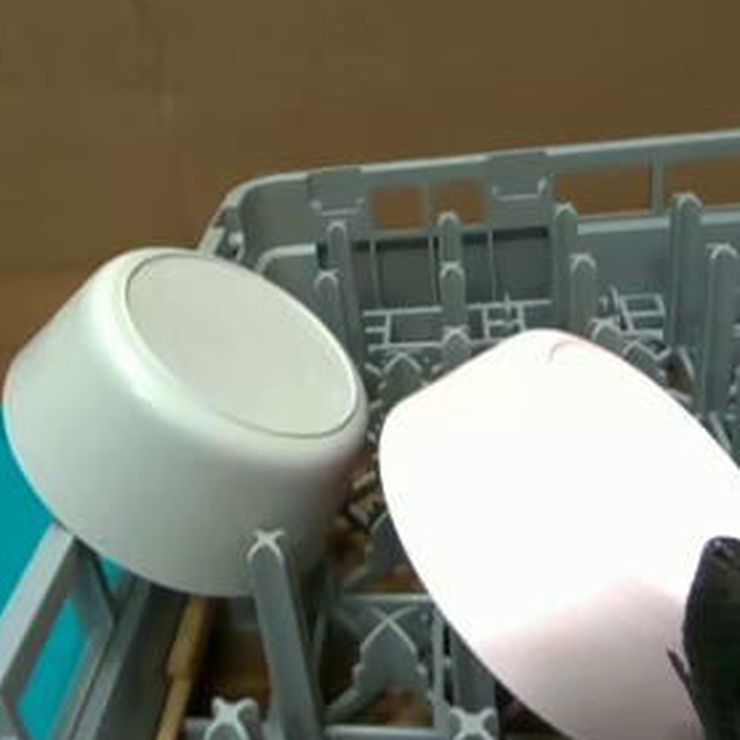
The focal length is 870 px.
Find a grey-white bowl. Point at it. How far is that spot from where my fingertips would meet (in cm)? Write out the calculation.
Where the fingertips would meet: at (269, 583), depth ≈ 9.5 cm
Grey-white bowl: at (187, 416), depth ≈ 23.0 cm
Forward = object depth − fingertip depth = 23.0 − 9.5 = 13.5 cm
Right of the fingertips ≈ -2.2 cm
Down from the fingertips ≈ 0.5 cm
Straight-line distance = √(forward² + right² + down²) = √(13.5² + (-2.2)² + 0.5²) = 13.7 cm
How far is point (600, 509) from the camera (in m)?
0.203
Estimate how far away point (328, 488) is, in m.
0.258
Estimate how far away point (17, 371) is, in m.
0.255
